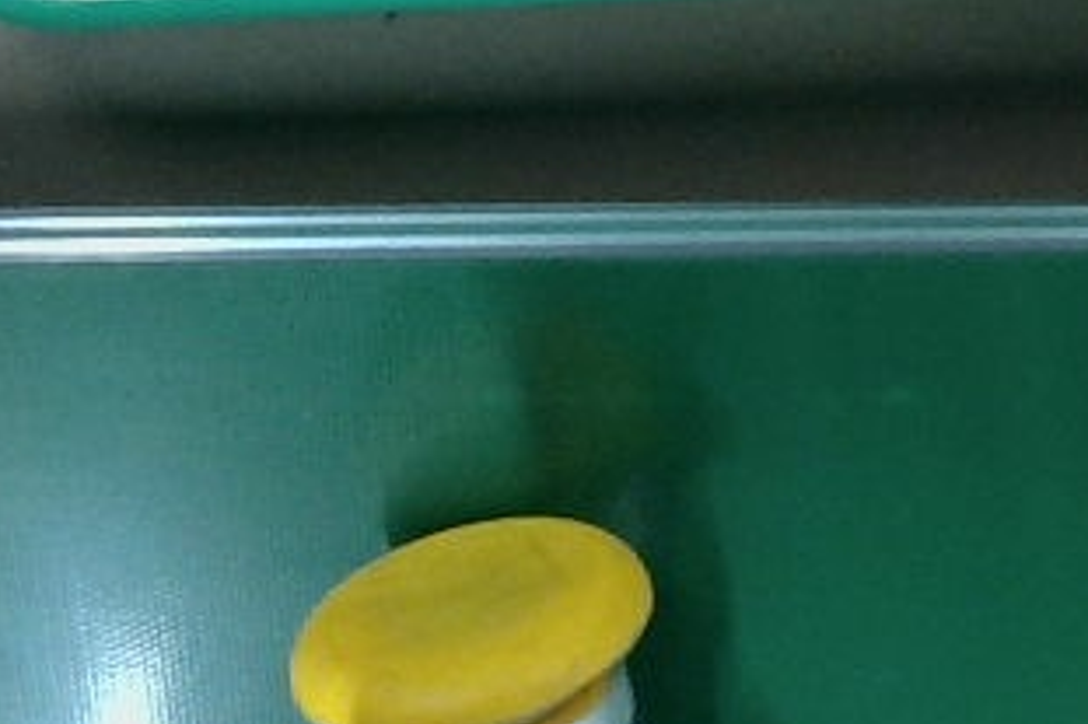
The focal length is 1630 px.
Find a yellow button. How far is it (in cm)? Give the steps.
Location: (477, 627)
Edge pixels: (304, 715), (630, 553)
Size in pixels = sqrt((630 - 304)^2 + (715 - 553)^2) = 364 px
Actual size ≈ 3.8 cm
Distance = focal length * actual size / size in pixels = 1630 * 3.8 / 364 = 17.0 cm
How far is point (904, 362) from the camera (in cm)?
18.1
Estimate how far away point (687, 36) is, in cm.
23.8
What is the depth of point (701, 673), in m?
0.191
